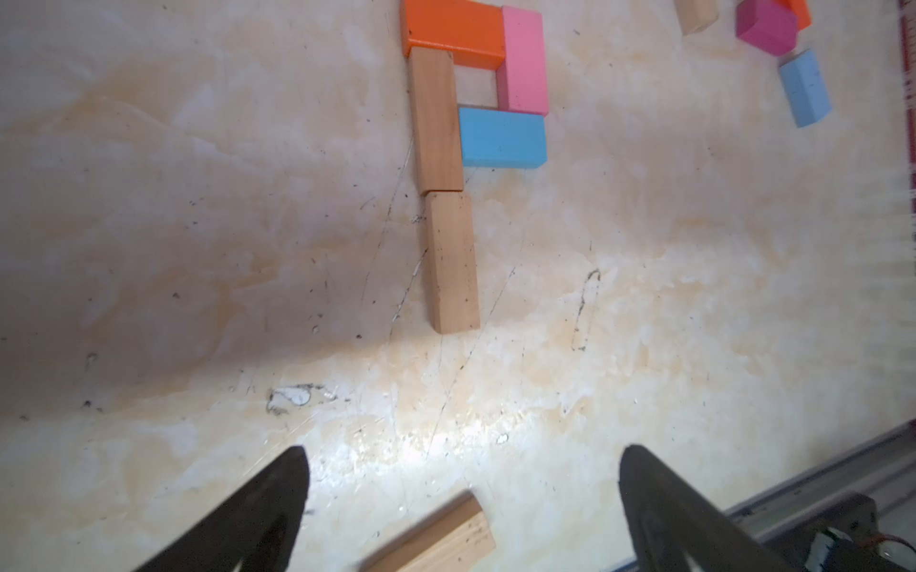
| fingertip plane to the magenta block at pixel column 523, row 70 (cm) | 17.3 |
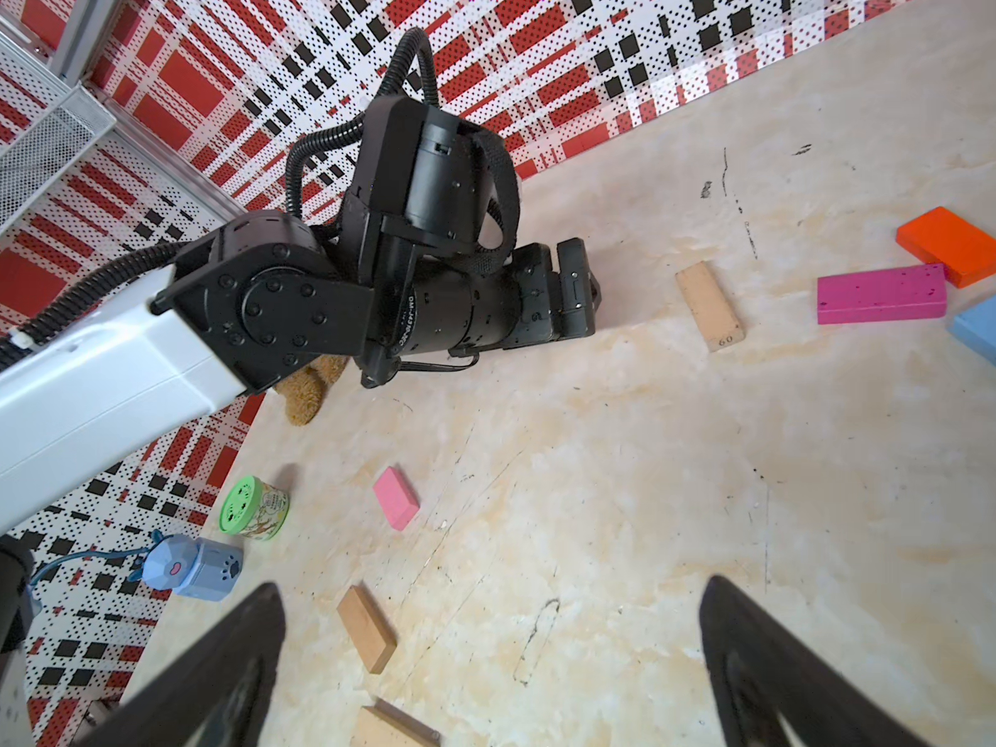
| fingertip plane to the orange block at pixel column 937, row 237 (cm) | 21.3 |
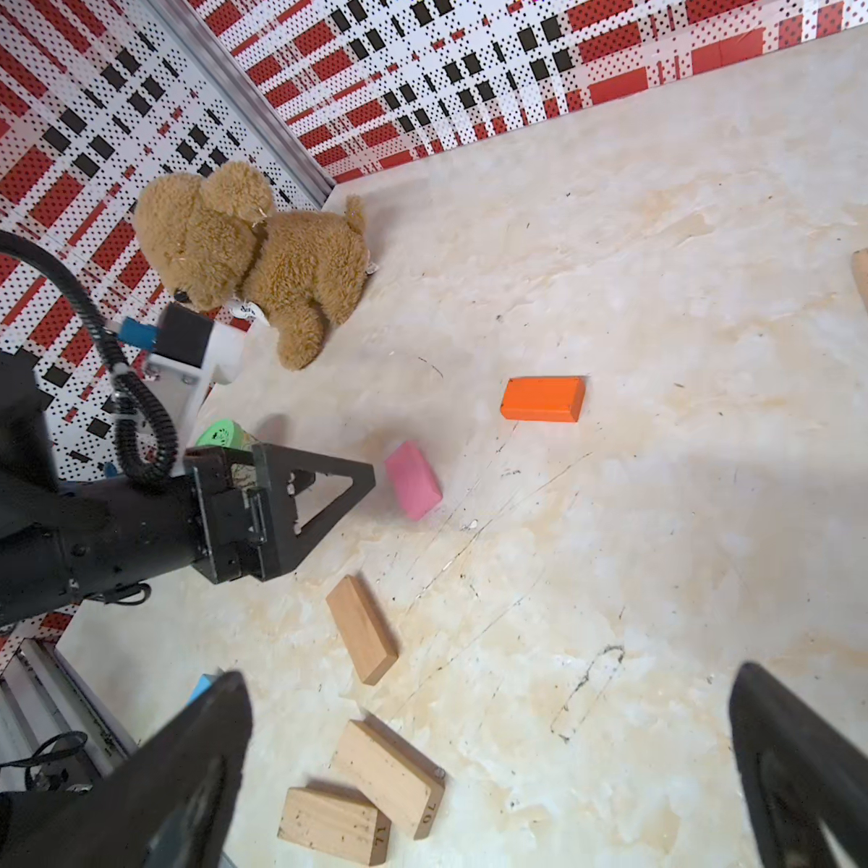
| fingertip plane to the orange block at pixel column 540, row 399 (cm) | 27.1 |
